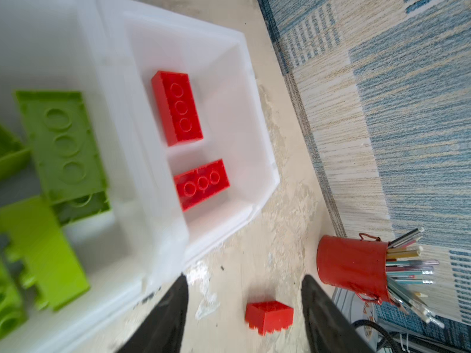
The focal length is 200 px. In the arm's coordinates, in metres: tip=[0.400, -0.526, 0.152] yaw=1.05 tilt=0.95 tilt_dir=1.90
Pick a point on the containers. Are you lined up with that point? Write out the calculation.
Containers: pixel (257, 147)
Spot straight below the gripper: (178, 260)
Error right in the picture ≈ 0.073 m
Error up in the picture ≈ 0.092 m
Picture right, in the arm's axes = (cos(yaw), sin(yaw)) = (cos(1.05), sin(1.05)) = (0.498, 0.867)
Picture up, in the arm's axes = (-sin(yaw), cos(yaw)) = (-0.867, 0.498)
Move = error right × picture right + error up × picture up = 0.073 × (0.498, 0.867) + 0.092 × (-0.867, 0.498) = (-0.043, 0.109) m
Target = tip + move = (0.400, -0.526) + (-0.043, 0.109) = (0.357, -0.417) m
Length of the move = √((-0.043)² + 0.109²) = 0.117 m
Lined up (within 0.02 m)? 0.117 ≥ 0.02, so no
